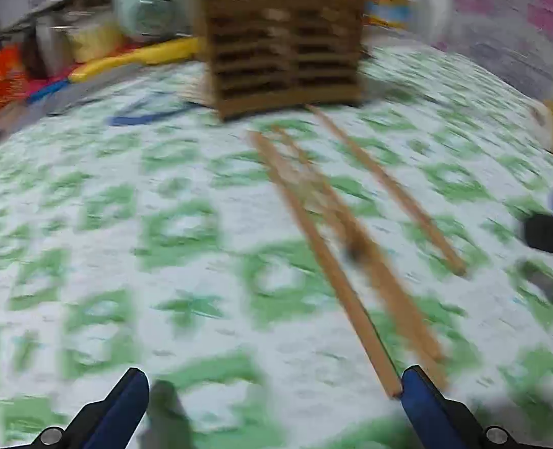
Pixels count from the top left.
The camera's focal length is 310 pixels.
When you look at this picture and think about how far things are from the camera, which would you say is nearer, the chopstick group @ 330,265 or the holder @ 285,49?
The chopstick group is nearer the lens.
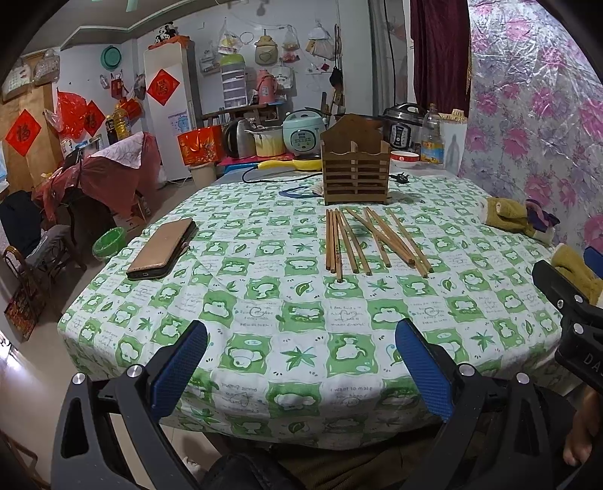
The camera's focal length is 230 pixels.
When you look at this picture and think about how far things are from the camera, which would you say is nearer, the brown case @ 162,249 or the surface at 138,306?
The surface at 138,306 is nearer the lens.
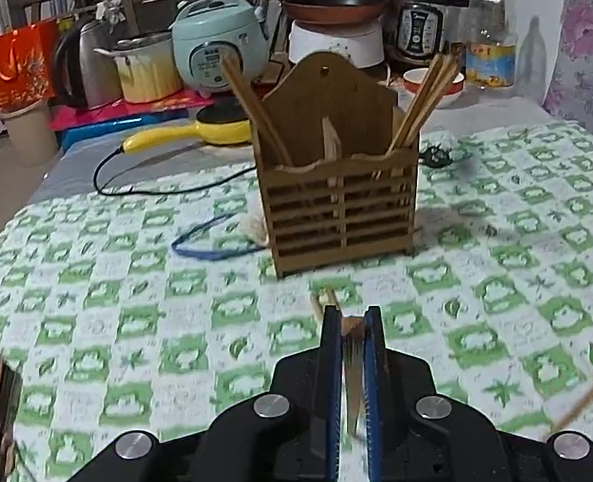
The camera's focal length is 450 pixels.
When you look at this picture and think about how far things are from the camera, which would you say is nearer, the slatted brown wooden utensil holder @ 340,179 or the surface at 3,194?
The slatted brown wooden utensil holder @ 340,179 is nearer the lens.
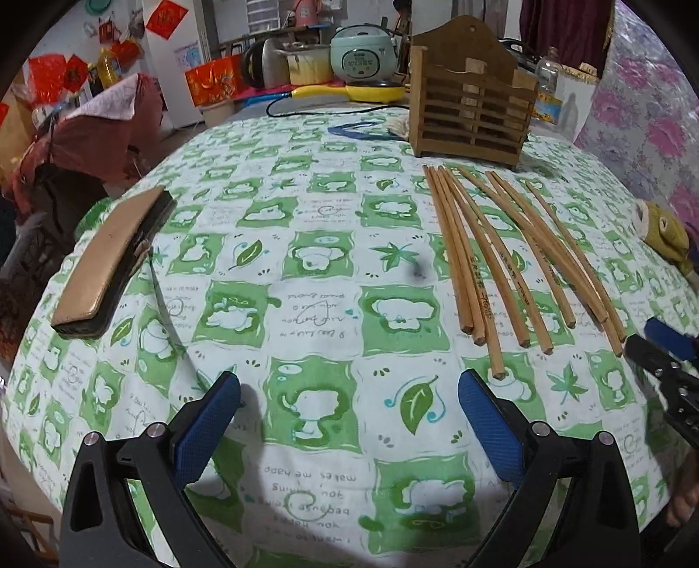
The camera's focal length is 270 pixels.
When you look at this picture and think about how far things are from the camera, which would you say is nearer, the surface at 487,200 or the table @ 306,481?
The table @ 306,481 is nearer the lens.
